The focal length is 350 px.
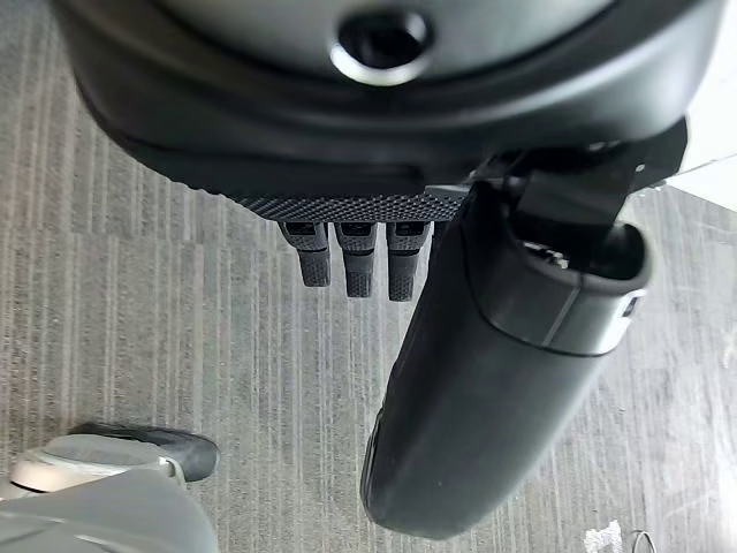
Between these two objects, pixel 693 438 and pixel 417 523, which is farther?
pixel 693 438

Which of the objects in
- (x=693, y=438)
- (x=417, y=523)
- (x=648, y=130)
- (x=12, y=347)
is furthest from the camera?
(x=693, y=438)

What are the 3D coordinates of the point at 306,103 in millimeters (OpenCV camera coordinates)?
(-10, -25, 47)

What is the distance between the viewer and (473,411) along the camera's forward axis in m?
0.067

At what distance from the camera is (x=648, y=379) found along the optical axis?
3.484 feet

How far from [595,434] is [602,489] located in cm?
14.0

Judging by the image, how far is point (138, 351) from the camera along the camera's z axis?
48.5cm

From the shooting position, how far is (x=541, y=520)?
31.11 inches

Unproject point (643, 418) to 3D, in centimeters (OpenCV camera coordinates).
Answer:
(76.1, 37.5, 102.9)

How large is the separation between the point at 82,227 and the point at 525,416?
608 mm

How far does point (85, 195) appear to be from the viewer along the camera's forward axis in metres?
0.477

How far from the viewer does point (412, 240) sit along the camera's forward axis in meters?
0.144

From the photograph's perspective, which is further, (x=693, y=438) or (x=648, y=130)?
(x=693, y=438)

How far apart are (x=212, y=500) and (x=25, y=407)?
0.267 meters

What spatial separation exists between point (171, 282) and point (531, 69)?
0.569 meters

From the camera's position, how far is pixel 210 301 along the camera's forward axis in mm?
524

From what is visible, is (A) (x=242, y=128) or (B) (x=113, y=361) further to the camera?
(B) (x=113, y=361)

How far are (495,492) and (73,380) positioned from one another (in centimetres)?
57.9

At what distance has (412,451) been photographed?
0.249 ft

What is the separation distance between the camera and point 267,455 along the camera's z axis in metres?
0.542

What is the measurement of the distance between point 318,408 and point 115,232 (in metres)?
0.395

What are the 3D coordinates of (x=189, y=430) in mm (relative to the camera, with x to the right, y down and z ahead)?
(-280, 199, 501)

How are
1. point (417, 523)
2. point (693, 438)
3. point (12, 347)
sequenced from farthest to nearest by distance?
1. point (693, 438)
2. point (12, 347)
3. point (417, 523)
